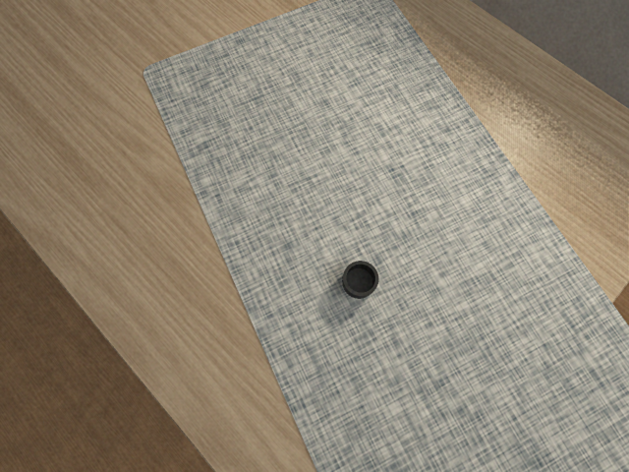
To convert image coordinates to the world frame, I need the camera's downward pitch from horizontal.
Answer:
72 deg
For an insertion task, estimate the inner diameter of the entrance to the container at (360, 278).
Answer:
2.9cm
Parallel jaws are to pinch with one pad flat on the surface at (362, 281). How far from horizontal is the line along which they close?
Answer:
90 deg
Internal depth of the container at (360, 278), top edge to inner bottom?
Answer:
1.7cm
